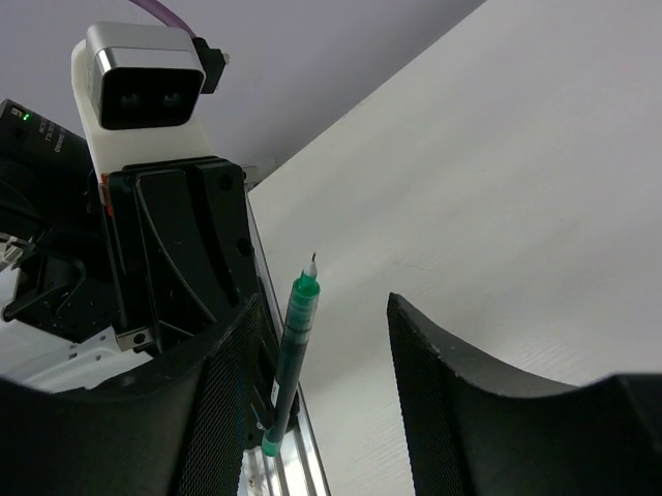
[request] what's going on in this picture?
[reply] a gripper's two black fingers reach over a pale surface, with a green pen and another piece of robot hardware with a camera on it off to the left.
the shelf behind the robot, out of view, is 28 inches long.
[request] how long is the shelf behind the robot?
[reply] it's 28 inches long.
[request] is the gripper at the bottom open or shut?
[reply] it's open, with a clear gap between the two fingers.
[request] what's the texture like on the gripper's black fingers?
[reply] they have fine ridges running across them.
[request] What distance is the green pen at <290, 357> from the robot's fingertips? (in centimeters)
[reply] Distance is 2.3 cm.
